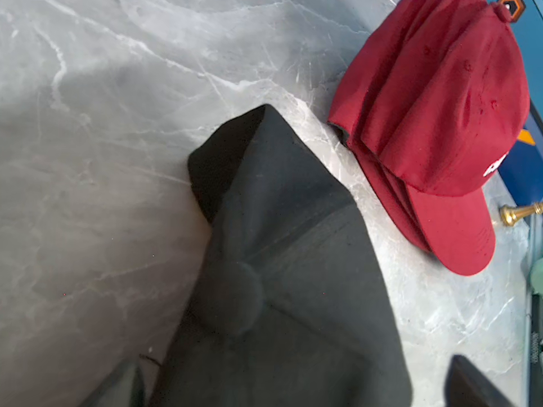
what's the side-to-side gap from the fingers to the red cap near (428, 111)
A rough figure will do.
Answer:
right by 4 in
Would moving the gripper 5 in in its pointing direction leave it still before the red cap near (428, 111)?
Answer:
yes
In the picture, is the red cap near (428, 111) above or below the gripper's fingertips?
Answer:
above
